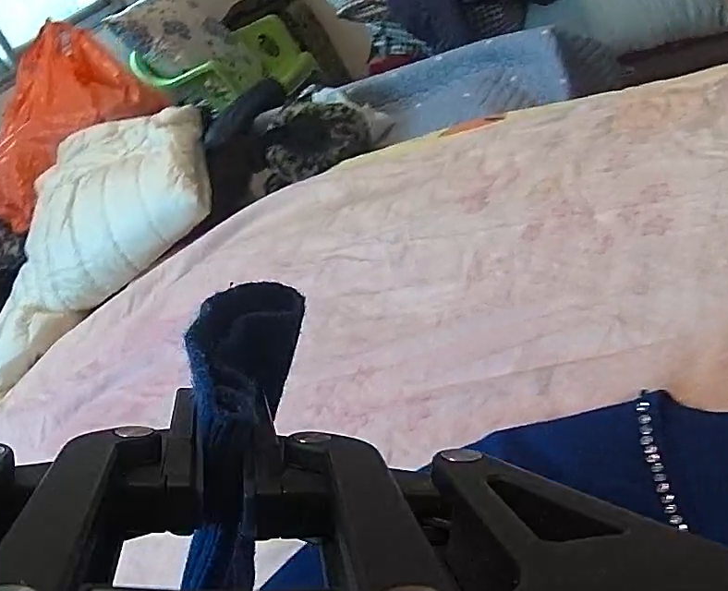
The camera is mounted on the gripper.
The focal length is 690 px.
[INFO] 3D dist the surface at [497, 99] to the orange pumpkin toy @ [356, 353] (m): Orange pumpkin toy not found.
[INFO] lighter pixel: No lighter visible.
